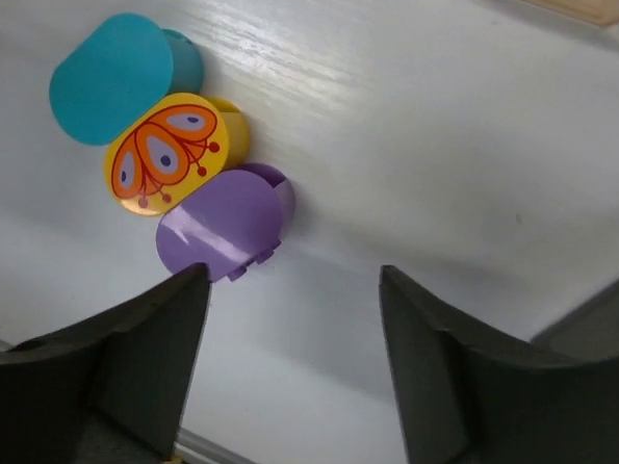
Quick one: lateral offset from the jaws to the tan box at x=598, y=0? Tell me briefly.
Best guess: 0.122 metres to the right.

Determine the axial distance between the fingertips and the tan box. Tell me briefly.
It's 0.092 metres.

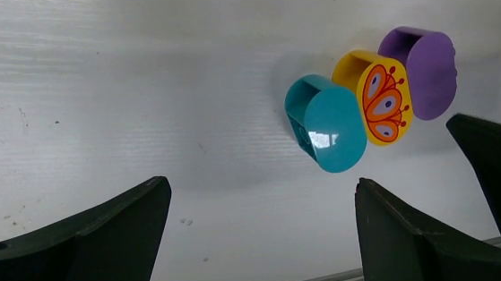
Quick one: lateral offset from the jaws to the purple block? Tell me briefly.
Best guess: 0.105 metres to the right.

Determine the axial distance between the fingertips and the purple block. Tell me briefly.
It's 0.108 metres.

